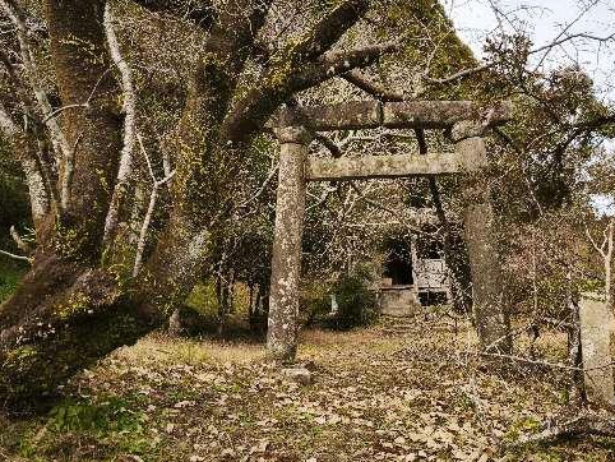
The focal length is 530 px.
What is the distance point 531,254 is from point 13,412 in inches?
230

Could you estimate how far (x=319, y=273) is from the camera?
1608 centimetres

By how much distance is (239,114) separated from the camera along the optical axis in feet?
17.0

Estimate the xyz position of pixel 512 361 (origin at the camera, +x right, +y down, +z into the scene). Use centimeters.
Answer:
(279, 178, 706)

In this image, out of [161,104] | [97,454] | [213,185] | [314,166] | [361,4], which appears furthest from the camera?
[161,104]

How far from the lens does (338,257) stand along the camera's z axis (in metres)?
13.7

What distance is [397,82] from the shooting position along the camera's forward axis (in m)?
11.3

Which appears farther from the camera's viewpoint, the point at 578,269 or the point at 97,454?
the point at 578,269

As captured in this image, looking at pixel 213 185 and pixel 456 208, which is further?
pixel 456 208

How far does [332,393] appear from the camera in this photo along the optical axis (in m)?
6.34

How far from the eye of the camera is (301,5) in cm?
833

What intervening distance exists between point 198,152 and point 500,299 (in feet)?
15.7

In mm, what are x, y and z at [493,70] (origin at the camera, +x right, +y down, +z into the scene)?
(2494, -2150, 6916)

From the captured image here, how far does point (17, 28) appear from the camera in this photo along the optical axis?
4.10 metres

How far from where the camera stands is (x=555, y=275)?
21.7ft

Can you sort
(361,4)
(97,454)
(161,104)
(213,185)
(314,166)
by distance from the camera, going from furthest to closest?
(161,104), (314,166), (361,4), (213,185), (97,454)

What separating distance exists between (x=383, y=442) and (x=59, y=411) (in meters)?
2.76

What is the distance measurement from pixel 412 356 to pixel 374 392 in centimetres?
280

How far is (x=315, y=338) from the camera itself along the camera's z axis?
15.7 meters

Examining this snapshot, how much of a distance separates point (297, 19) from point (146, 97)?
3.52m

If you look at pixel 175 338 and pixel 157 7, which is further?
pixel 175 338

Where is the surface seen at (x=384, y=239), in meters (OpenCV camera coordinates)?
(2.75, 0.29, 18.62)

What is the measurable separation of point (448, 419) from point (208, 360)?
12.1ft
